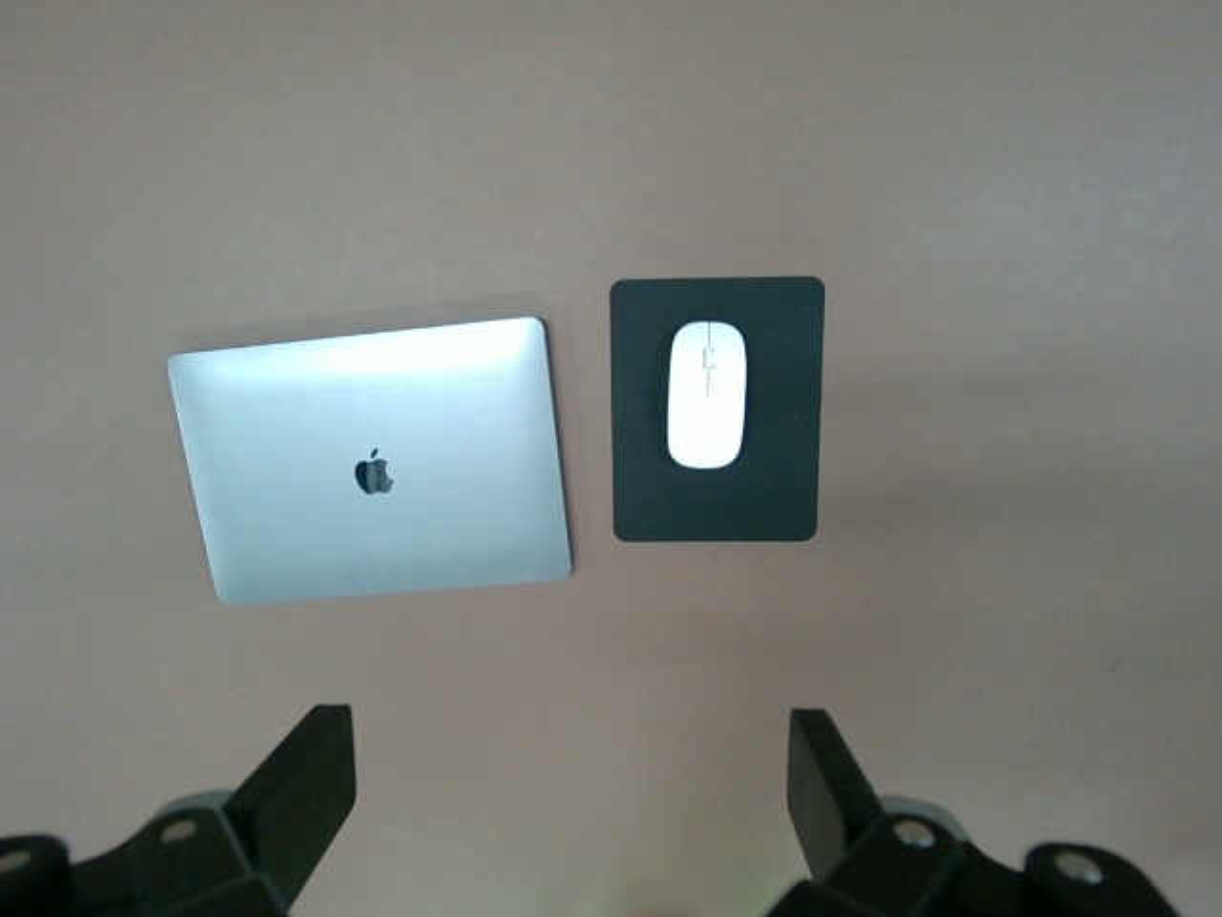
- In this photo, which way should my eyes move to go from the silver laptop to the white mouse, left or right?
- right
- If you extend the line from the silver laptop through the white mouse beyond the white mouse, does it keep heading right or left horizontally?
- right
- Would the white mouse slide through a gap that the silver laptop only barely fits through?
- yes
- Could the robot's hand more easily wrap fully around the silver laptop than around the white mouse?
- no
